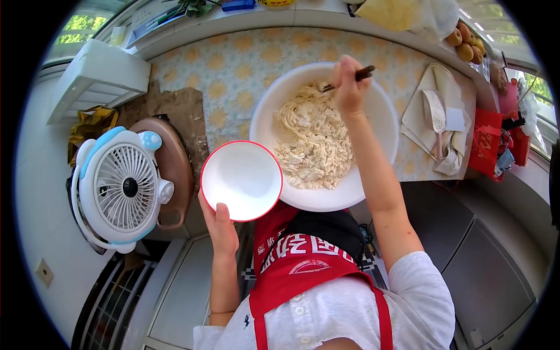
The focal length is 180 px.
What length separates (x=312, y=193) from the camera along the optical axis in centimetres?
48.0

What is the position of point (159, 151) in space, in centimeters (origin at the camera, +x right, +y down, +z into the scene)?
(-34.0, -8.6, 37.2)

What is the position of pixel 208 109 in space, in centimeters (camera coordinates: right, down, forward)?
(-22.5, -20.8, 42.8)

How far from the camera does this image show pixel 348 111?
0.883 feet

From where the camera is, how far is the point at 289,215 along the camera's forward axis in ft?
1.935

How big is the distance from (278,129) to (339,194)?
0.237m

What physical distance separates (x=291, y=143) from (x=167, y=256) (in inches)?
61.98

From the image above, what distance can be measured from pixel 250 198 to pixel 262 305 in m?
0.177

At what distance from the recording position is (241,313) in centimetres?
22.6

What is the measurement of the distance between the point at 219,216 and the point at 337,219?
34.2cm

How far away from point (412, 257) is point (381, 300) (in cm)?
7.9

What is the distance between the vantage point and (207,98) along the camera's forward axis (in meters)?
0.418

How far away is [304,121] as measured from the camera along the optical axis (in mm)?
417

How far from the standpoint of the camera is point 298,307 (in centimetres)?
19.4

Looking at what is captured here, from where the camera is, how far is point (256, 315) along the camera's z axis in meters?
0.201

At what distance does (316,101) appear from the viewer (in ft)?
1.344

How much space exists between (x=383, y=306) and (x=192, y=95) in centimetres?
61.6

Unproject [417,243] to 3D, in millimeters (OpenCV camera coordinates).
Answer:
(218, 102, 237)
